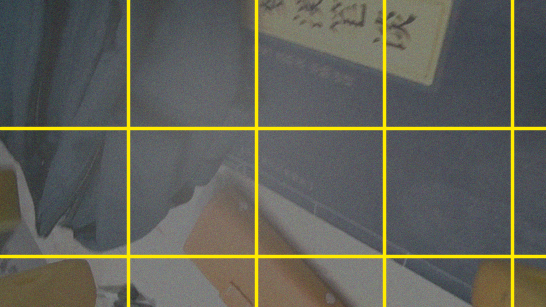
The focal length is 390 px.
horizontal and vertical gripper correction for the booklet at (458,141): 6 cm right; 1 cm up
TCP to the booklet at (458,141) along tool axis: 6 cm
